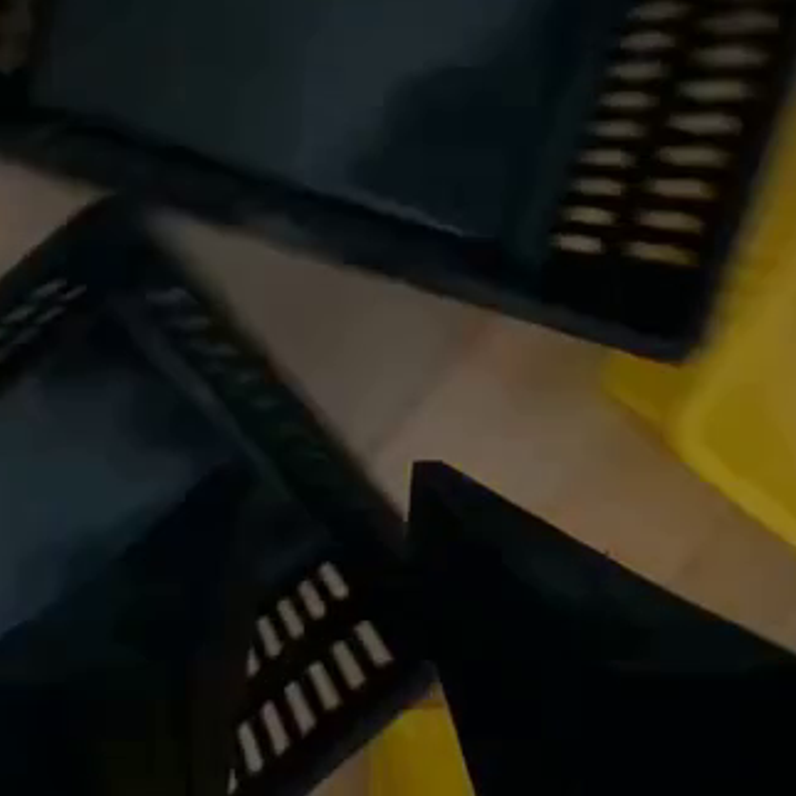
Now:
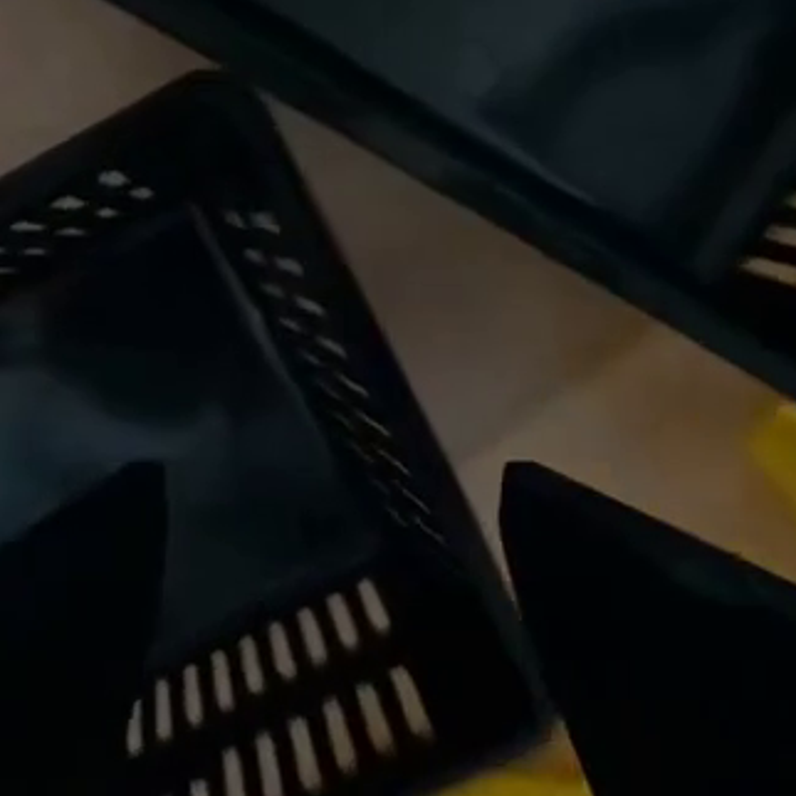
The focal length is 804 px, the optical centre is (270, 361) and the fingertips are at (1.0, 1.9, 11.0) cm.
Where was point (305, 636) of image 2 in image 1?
[283, 621]
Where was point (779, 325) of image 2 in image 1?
[582, 285]
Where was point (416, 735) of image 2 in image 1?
[381, 668]
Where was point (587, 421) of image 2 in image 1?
[469, 397]
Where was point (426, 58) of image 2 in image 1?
[278, 141]
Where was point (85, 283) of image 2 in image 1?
[48, 369]
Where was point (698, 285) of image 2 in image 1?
[522, 266]
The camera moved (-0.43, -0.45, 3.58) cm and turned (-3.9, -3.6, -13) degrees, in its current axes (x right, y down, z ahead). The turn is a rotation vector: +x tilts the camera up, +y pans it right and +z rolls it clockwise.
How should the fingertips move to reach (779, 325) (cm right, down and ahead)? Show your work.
Same point in image 1: (582, 285)
Lens distortion: small
Without the rotation = (582, 285) rotated by (3.9, 3.6, 13) degrees = (659, 308)
Disparity in x = 659 - 779 = -120 px
Pixels from centre = 659 - 270 = 389 px
Depth = (focal length × move right - pixels from centre × move ahead) / disparity = (804 × (-0.43) - 389 × 3.58) / (-120) = (-345.72 - 1392.62) / (-120) = -1738.34 / (-120) = 14.5 cm
Right of the camera = (x - centre x) × depth / focal length = (779 - 270) × 14.5 / 804 = 9.2 cm
Down from the camera = (y - centre y) × depth / focal length = (325 - 361) × 14.5 / 804 = -0.6 cm
From the fingertips = (right, down, depth) - fingertips = (9.2, -0.6, 14.5) - (1.0, 1.9, 11.0) = (8.2, -2.5, 3.5) cm
Between the fingers? no
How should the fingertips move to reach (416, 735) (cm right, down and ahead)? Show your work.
Same point in image 1: (381, 668)
Lens distortion: small
Without the rotation = (381, 668) rotated by (3.9, 3.6, 13) degrees = (364, 632)
Disparity in y = 632 - 735 = -103 px
Pixels from centre = 632 - 361 = 271 px
Depth = (focal length × move down - pixels from centre × move ahead) / disparity = (804 × (-0.45) - 271 × 3.58) / (-103) = (-361.8 - 970.18) / (-103) = -1331.98 / (-103) = 12.9 cm
Right of the camera = (x - centre x) × depth / focal length = (416 - 270) × 12.9 / 804 = 2.3 cm
Down from the camera = (y - centre y) × depth / focal length = (735 - 361) × 12.9 / 804 = 6.0 cm
From the fingertips = (right, down, depth) - fingertips = (2.3, 6.0, 12.9) - (1.0, 1.9, 11.0) = (1.3, 4.1, 1.9) cm
Between the fingers? no
